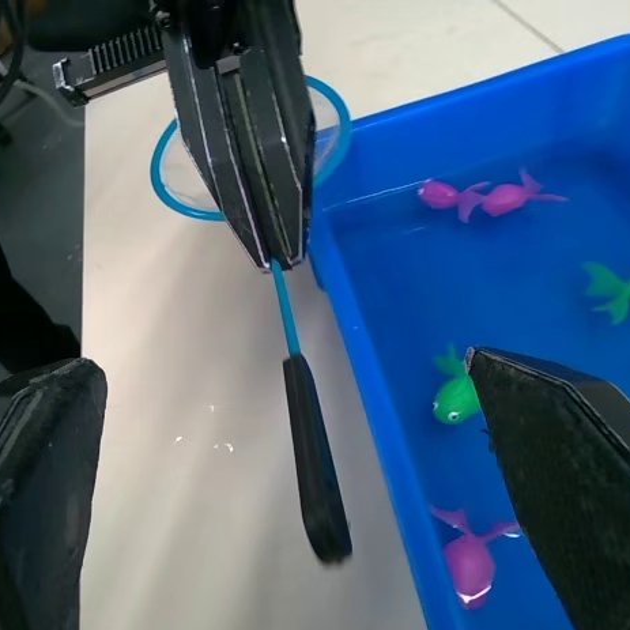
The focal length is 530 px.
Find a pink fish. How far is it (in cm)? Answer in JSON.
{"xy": [437, 193], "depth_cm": 28.9}
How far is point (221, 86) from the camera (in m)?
0.140
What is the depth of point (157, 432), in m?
0.288
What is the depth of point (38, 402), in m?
0.072
